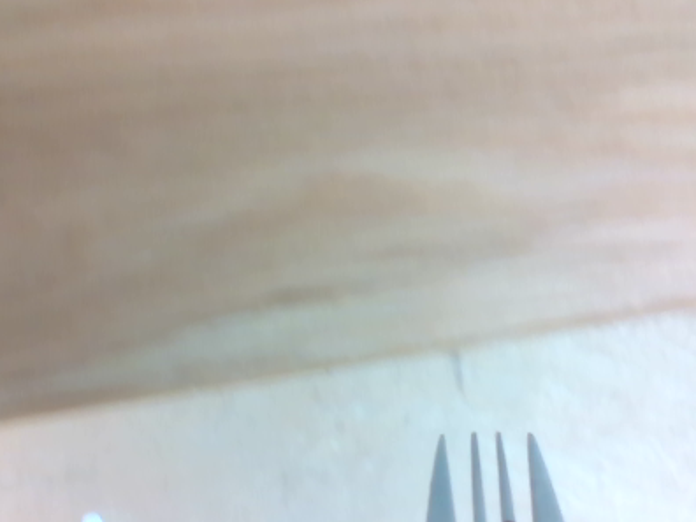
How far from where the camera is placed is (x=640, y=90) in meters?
0.240

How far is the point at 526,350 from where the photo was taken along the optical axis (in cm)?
43.3

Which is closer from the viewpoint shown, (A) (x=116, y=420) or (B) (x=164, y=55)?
(B) (x=164, y=55)

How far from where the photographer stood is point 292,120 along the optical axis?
0.794ft

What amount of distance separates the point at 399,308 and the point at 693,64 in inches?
3.30

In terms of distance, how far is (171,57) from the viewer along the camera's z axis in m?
0.245

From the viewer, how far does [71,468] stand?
1.403 feet

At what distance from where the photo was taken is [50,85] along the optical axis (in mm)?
245

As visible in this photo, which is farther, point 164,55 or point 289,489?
point 289,489

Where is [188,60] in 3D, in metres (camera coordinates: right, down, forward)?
(-0.036, -0.046, 0.245)

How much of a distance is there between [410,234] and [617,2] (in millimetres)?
69

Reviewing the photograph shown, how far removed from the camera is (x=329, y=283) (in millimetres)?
237

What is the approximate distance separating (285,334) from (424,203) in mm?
43

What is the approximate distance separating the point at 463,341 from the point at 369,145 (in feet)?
0.160

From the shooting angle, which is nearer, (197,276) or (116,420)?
(197,276)

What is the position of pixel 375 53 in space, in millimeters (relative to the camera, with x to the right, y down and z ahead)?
(6, -47, 244)

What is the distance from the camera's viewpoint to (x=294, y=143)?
0.241m

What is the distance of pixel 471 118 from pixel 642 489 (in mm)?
239

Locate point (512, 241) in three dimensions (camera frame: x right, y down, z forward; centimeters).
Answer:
(3.6, -0.4, 23.7)

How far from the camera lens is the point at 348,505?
42.4 centimetres

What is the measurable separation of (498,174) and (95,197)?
0.297 ft
